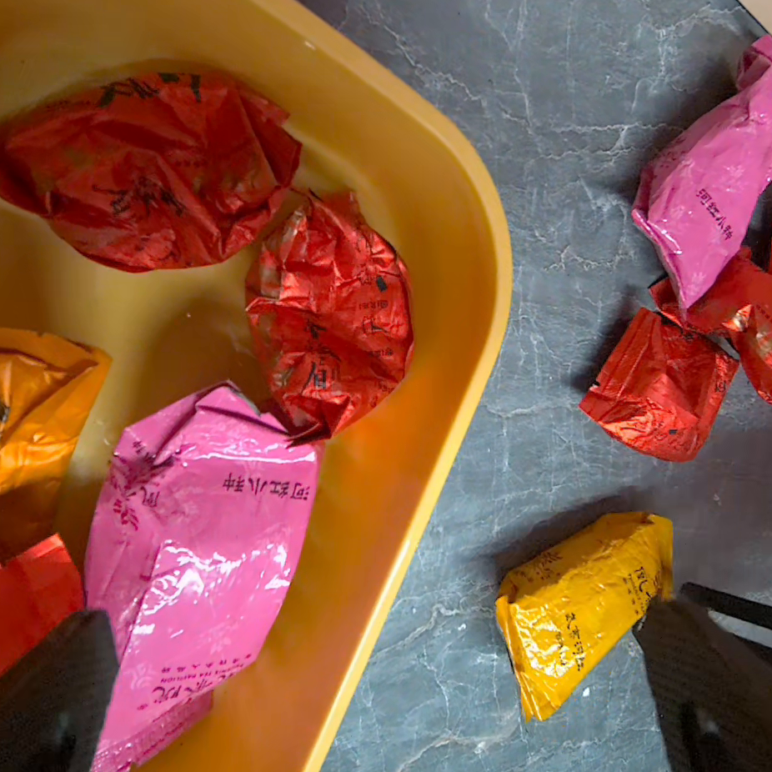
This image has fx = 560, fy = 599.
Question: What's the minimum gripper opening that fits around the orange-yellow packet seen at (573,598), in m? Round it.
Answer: I'd put it at 0.05 m.

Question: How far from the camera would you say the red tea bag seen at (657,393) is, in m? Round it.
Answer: Looks like 0.25 m.

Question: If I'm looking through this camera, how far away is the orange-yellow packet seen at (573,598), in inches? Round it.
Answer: 10 in from the camera.

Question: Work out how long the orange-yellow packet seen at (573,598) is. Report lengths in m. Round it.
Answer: Around 0.10 m, longest side.

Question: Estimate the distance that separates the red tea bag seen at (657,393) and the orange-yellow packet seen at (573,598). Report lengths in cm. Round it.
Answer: Just about 9 cm.

